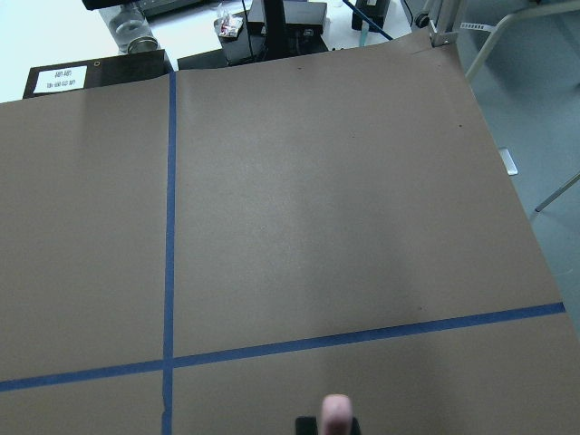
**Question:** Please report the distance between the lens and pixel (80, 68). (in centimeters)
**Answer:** 64 cm.

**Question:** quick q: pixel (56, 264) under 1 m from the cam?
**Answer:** Yes.

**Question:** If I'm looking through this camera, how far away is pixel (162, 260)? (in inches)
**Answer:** 19 in.

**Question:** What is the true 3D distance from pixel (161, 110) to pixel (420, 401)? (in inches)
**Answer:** 19 in.

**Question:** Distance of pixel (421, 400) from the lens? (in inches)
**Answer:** 16 in.

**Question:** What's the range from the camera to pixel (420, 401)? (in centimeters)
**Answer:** 41 cm.

